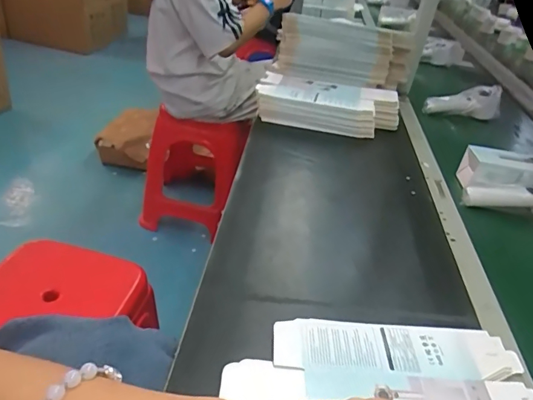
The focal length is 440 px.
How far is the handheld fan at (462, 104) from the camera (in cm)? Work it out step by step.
Endpoints: (424, 103), (500, 103)
Physical size: about 16.9 cm
Size in pixels = 500 - 424 = 76 px
Depth = focal length * physical size / size in pixels = 440 * 16.9 / 76 = 97.8 cm
